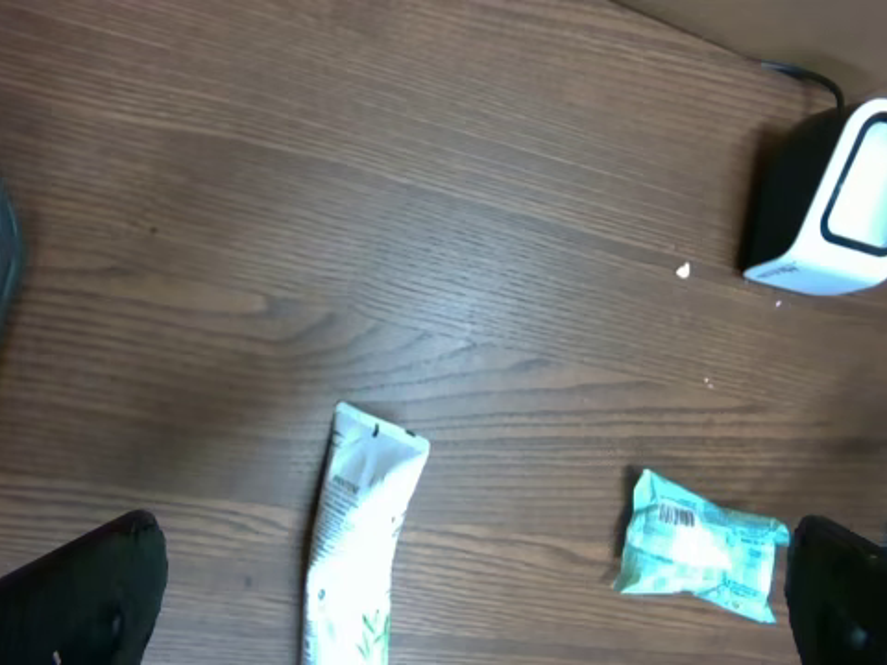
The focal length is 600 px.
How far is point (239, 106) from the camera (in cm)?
35.2
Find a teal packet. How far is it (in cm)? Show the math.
Position in the image: (701, 545)
Edges: (629, 530), (774, 561)
Apparent span = √((774 - 629)² + (561 - 530)²) = 148 px
Physical span ≈ 10.6 cm
Depth = focal length · physical span / apparent span = 600 · 10.6 / 148 = 43.0 cm
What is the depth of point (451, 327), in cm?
39.1
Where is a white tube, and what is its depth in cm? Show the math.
Position in the image: (377, 451)
Edges: (315, 532), (395, 546)
Apparent span = √((395 - 315)² + (546 - 532)²) = 81 px
Physical span ≈ 4.6 cm
Depth = focal length · physical span / apparent span = 600 · 4.6 / 81 = 34.1 cm
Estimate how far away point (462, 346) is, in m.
0.39
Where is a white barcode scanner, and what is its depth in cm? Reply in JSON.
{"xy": [854, 176], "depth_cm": 38.3}
